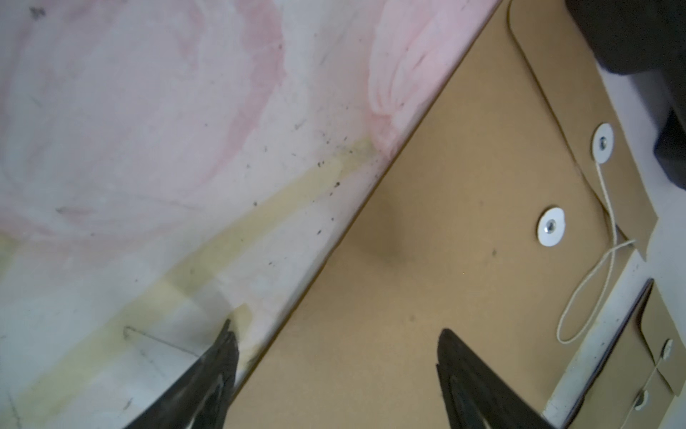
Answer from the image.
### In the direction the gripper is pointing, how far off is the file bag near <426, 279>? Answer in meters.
0.036 meters

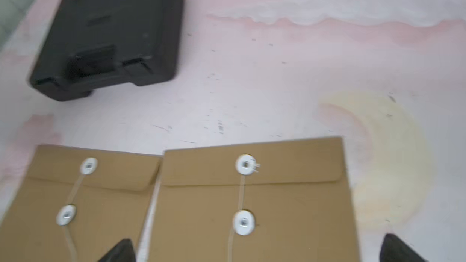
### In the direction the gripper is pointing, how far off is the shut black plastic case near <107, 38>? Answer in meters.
0.329 meters

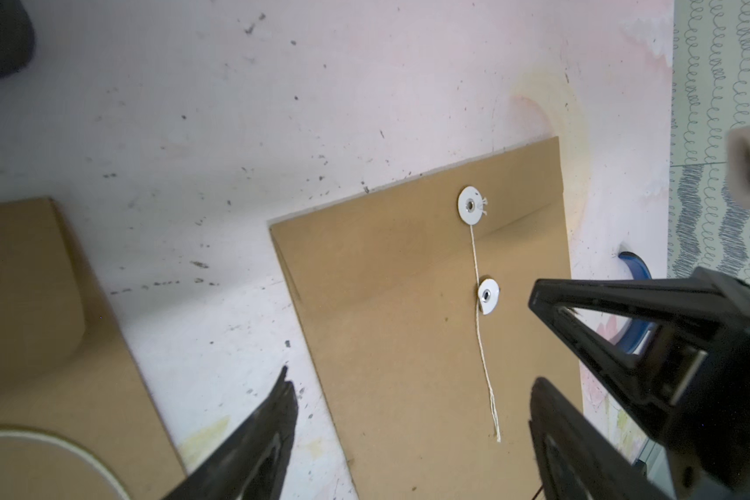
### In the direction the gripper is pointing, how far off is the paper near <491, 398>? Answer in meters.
0.084 meters

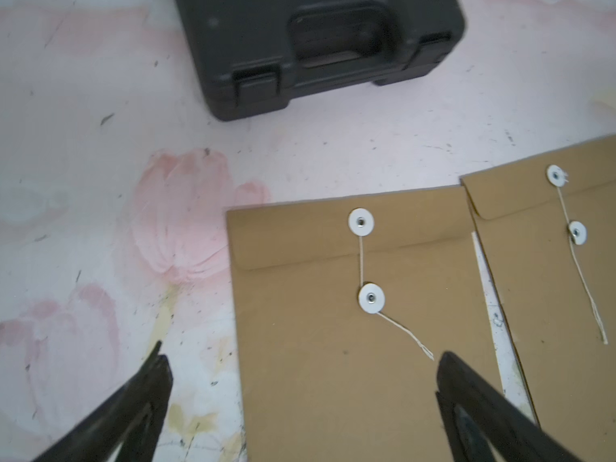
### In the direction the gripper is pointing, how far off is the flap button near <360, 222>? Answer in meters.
0.163 meters

